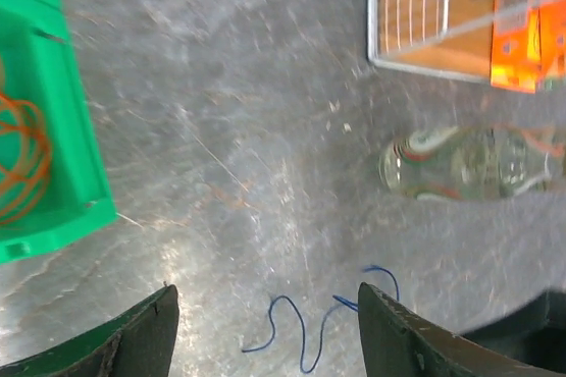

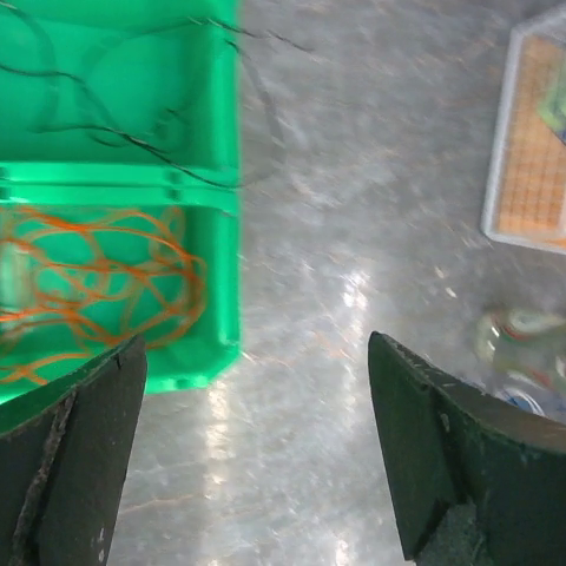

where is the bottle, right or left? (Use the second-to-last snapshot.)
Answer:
right
